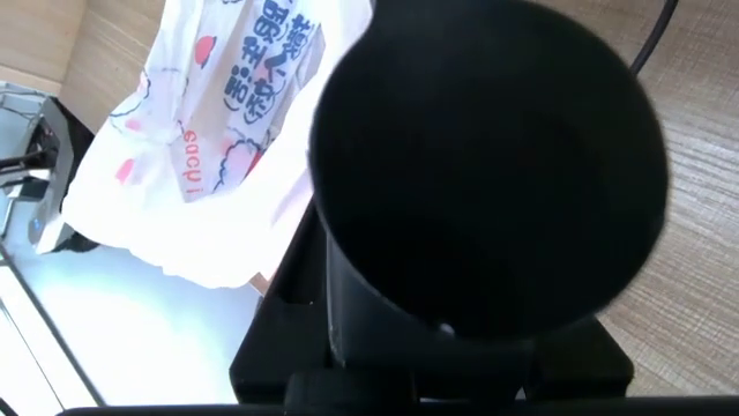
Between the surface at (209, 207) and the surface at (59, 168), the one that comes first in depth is the surface at (209, 207).
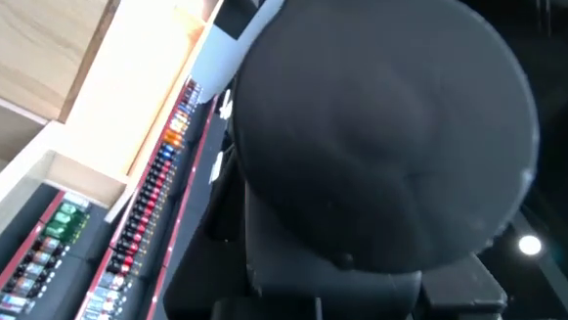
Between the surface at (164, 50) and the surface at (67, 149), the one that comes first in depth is the surface at (67, 149).
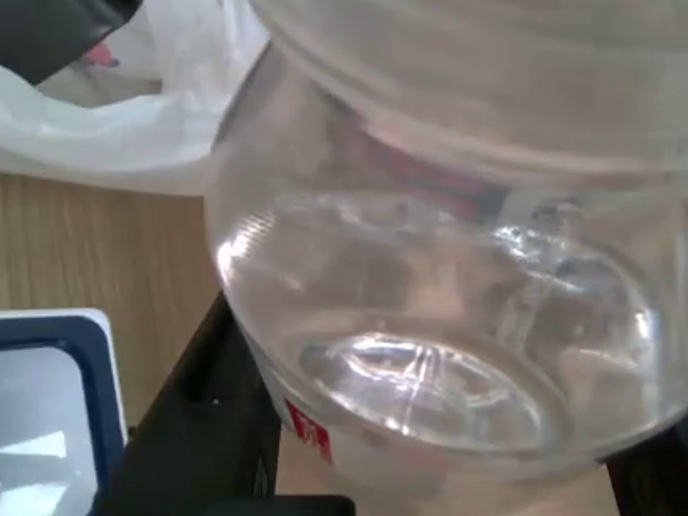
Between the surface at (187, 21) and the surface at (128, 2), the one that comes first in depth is the surface at (128, 2).
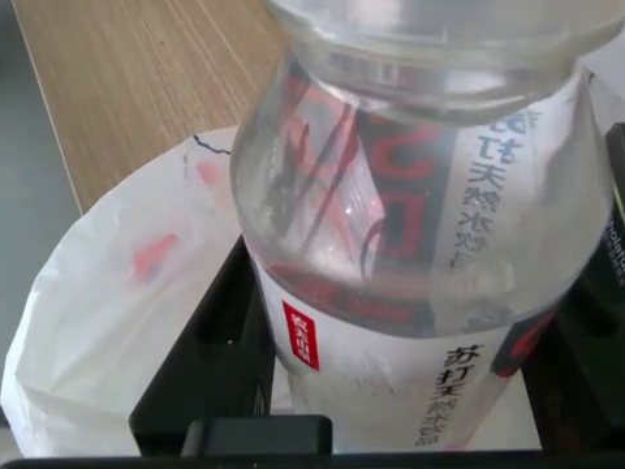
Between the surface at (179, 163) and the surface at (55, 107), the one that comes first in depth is the surface at (179, 163).
